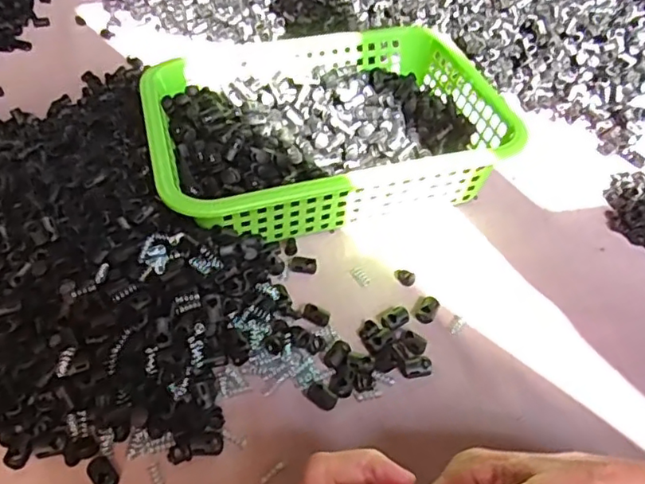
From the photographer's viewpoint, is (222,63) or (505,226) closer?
(505,226)

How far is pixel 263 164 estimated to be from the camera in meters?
0.47

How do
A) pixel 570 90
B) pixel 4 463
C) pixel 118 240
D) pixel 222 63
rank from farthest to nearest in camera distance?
pixel 222 63 → pixel 570 90 → pixel 118 240 → pixel 4 463

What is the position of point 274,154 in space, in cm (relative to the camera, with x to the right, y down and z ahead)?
(-4.0, -7.3, 47.8)

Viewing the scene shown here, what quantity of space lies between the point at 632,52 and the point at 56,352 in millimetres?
689

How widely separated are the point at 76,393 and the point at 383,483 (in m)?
0.21

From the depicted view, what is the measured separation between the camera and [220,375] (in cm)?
39.9

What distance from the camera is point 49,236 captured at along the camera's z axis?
42.6cm

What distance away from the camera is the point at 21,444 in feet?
1.19

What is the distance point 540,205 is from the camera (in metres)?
0.54

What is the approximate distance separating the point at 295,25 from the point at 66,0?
348 mm

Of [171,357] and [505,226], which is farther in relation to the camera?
[505,226]

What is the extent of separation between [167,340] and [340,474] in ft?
0.52

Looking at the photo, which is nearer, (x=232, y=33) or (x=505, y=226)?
(x=505, y=226)

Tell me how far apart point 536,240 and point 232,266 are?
0.860ft

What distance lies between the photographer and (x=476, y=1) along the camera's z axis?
743mm

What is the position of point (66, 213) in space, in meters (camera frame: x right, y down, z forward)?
(-0.196, -0.022, 0.443)

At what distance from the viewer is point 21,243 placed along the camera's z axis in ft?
1.37

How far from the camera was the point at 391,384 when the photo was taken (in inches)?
15.75

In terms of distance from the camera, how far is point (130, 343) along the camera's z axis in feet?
1.25

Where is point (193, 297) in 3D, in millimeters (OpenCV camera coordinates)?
(-91, 39, 411)

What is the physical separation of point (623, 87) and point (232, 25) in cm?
47.1

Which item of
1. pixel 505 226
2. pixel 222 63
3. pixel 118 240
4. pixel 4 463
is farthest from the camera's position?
pixel 222 63
